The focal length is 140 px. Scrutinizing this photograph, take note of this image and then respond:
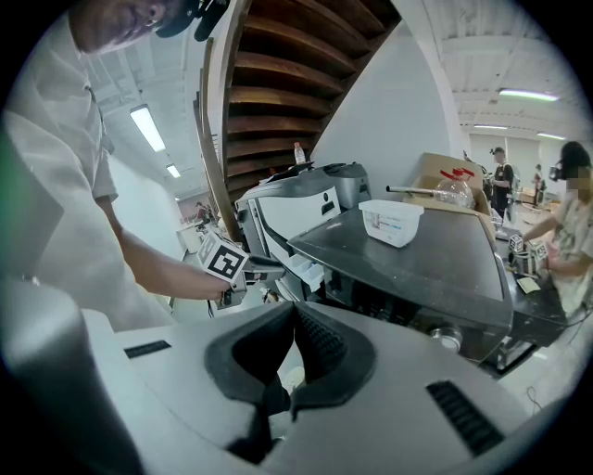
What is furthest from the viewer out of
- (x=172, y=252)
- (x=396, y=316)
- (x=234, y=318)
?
(x=172, y=252)

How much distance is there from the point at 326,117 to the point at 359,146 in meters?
0.555

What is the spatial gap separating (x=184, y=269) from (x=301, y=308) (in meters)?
0.266

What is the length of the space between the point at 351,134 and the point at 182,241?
4.578 metres

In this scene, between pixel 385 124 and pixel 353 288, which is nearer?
pixel 353 288

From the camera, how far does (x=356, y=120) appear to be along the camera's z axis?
3.920 ft

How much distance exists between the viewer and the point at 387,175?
1268 millimetres

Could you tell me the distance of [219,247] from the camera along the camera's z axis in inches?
8.89

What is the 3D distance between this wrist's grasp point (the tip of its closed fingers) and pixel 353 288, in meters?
0.219

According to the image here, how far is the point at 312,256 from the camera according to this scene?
37.6cm

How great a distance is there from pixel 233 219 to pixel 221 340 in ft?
5.681

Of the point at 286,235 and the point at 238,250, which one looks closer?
the point at 238,250

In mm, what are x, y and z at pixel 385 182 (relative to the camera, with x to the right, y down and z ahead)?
(953, -581, 1312)

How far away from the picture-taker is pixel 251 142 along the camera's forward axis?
1.297 metres

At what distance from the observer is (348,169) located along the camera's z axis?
114.9 cm

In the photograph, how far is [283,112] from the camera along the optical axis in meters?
1.135

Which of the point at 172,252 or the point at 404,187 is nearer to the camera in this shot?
the point at 404,187

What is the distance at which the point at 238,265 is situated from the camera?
0.249 meters

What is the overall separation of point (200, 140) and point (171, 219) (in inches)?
120.39

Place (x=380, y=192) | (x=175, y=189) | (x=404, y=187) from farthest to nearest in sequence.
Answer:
(x=175, y=189), (x=380, y=192), (x=404, y=187)

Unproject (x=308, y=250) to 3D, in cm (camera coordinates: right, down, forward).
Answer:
(3.2, 4.1, 41.2)

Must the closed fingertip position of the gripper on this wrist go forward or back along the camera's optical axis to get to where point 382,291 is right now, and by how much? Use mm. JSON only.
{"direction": "forward", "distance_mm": 112}

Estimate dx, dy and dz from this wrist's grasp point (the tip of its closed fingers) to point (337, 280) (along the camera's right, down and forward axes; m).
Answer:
(0.101, 0.050, 0.204)

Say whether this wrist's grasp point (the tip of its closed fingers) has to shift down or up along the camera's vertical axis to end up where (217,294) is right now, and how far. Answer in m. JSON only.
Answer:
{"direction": "down", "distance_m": 0.069}

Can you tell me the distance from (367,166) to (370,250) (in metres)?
1.458

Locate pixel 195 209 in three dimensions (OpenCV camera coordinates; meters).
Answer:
(-3.275, -0.875, 3.920)

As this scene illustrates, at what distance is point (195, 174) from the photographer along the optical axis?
3538 millimetres
